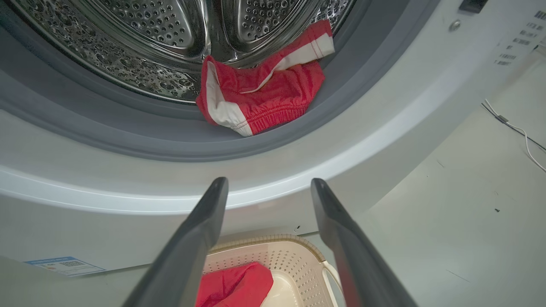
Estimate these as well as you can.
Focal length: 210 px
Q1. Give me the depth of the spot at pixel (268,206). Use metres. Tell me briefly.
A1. Estimated at 0.294 m.

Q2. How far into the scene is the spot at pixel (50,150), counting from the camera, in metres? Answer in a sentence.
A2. The spot at pixel (50,150) sits about 0.148 m away.

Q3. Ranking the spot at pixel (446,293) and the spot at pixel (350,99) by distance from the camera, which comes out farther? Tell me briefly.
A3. Farther: the spot at pixel (446,293)

